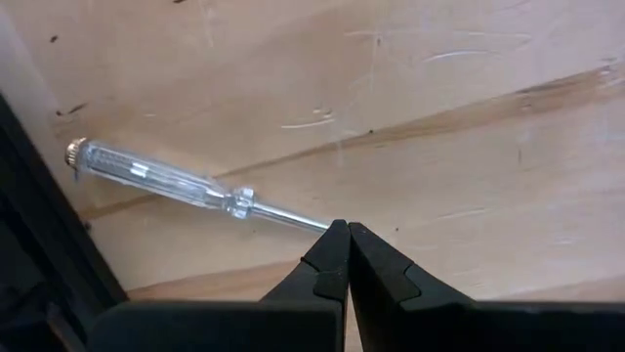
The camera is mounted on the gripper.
1. In this picture, how far from the camera is pixel (335, 174)?
13.1 centimeters.
2. Do you think pixel (429, 285) or pixel (491, 240) is closer to the camera?
Pixel (429, 285).
3. Estimate the camera's range to pixel (297, 244).
14.5 centimeters.
